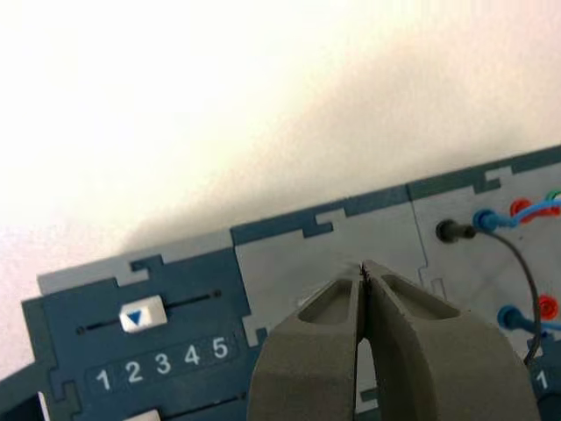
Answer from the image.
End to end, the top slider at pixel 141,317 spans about 0.022 m.
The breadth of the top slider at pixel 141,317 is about 0.015 m.
